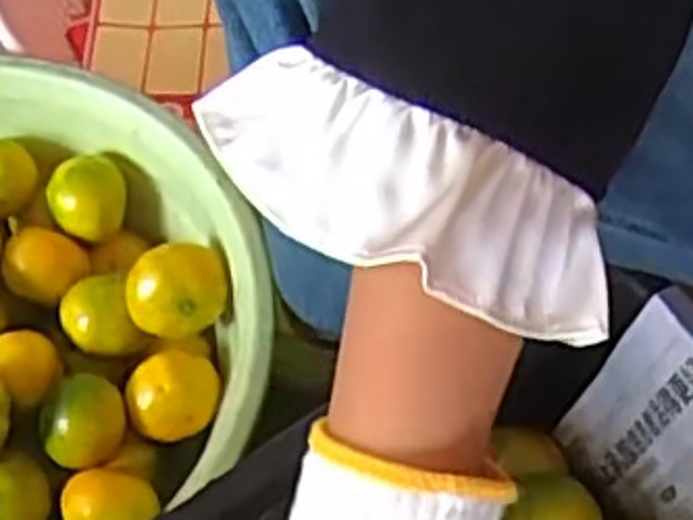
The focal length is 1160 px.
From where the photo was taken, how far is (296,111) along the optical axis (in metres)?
0.318

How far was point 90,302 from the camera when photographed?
27.88 inches

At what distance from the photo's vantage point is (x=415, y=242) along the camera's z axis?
0.267 metres

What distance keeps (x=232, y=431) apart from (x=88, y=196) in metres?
0.197

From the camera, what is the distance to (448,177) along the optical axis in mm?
278

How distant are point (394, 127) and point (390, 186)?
0.59 inches

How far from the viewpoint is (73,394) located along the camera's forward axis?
27.01 inches

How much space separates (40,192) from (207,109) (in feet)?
1.551

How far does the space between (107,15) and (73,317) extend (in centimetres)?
29.4

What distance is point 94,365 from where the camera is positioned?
2.566 feet

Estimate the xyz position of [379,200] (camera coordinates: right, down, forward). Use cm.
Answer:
(0.8, -1.5, 28.7)

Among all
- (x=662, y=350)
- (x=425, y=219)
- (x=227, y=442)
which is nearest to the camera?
(x=425, y=219)

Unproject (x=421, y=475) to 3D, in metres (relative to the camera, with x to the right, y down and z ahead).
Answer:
(0.017, 0.049, 0.265)

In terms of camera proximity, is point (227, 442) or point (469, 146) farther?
point (227, 442)

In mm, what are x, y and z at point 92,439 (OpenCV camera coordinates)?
(-152, 108, 687)

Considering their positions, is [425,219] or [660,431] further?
[660,431]

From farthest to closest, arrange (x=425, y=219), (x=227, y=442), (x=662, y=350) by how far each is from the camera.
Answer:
(x=227, y=442) → (x=662, y=350) → (x=425, y=219)

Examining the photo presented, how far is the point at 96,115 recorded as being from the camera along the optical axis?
2.464 ft

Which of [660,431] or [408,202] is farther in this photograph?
[660,431]

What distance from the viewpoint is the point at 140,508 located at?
0.665 m

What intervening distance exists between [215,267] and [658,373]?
0.901 feet

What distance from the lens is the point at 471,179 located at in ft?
0.913

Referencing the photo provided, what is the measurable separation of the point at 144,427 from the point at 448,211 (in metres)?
0.477
